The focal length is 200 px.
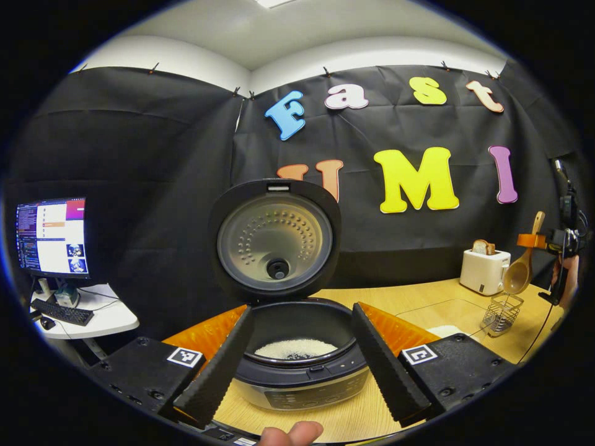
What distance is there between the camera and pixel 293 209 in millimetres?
302

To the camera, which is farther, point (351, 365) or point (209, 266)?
point (209, 266)

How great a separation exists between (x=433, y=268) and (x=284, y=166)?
844mm

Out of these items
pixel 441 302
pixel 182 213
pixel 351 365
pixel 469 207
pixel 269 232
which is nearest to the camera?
pixel 351 365

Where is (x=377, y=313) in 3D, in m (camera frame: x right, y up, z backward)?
(0.056, -0.073, -0.117)

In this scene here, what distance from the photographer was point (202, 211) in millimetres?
879

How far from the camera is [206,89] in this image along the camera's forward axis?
0.78m

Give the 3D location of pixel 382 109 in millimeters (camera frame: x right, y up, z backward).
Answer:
(370, 574, -674)

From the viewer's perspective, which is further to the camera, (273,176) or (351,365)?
(273,176)

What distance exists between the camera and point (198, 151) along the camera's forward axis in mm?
840

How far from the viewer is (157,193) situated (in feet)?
2.32

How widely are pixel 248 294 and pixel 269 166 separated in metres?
0.77

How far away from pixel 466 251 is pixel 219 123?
1356mm

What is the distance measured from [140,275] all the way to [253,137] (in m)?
0.98

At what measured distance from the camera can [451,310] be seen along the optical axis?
38.9 centimetres

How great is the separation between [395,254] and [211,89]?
4.431 feet

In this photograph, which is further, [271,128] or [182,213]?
[271,128]

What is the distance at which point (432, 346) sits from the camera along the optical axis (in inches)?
2.29

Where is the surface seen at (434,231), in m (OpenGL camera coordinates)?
(0.514, -0.034, -0.612)

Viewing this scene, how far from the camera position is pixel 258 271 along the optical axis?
0.34m

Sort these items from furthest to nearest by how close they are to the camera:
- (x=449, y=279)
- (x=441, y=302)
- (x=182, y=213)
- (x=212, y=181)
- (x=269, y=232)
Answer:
(x=212, y=181) → (x=182, y=213) → (x=449, y=279) → (x=441, y=302) → (x=269, y=232)

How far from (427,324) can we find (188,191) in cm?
108.0

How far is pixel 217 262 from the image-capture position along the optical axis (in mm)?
298
